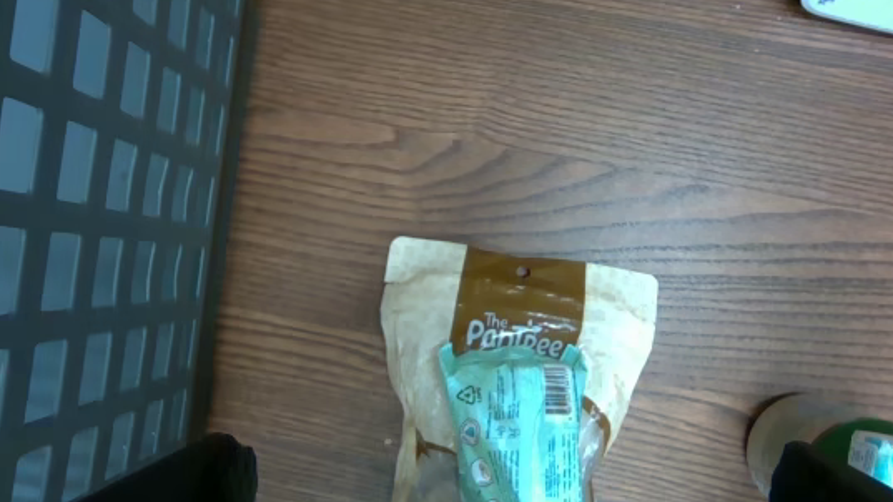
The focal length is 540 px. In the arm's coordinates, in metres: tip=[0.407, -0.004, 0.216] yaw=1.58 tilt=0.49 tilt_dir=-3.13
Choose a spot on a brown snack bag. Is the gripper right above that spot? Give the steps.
Brown snack bag: pixel (474, 298)
Going straight down, the gripper lands at: (507, 355)
Offset right in the image: about -0.017 m
Offset up in the image: about 0.029 m
Image right, in the arm's axes = (cos(yaw), sin(yaw)) = (cos(1.58), sin(1.58)) = (-0.009, 1.000)
Image up, in the arm's axes = (-sin(yaw), cos(yaw)) = (-1.000, -0.009)
Move = offset right * image right + offset up * image up = -0.017 * (-0.009, 1.000) + 0.029 * (-1.000, -0.009) = (-0.029, -0.017) m
Goal = tip + move = (0.407, -0.004) + (-0.029, -0.017) = (0.378, -0.021) m
Distance to move = sqrt((-0.029)^2 + (-0.017)^2) = 0.034 m
Lined up (within 0.02 m)? 0.034 >= 0.02, so no
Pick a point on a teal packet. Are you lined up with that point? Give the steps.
Teal packet: pixel (514, 389)
Going straight down, the gripper lands at: (507, 355)
Offset right in the image: about 0.004 m
Offset up in the image: about -0.016 m
Image right, in the arm's axes = (cos(yaw), sin(yaw)) = (cos(1.58), sin(1.58)) = (-0.009, 1.000)
Image up, in the arm's axes = (-sin(yaw), cos(yaw)) = (-1.000, -0.009)
Move = offset right * image right + offset up * image up = 0.004 * (-0.009, 1.000) + (-0.016) * (-1.000, -0.009) = (0.016, 0.004) m
Goal = tip + move = (0.407, -0.004) + (0.016, 0.004) = (0.423, 0.000) m
Distance to move = sqrt(0.016^2 + 0.004^2) = 0.016 m
Lined up (within 0.02 m)? 0.016 < 0.02, so yes
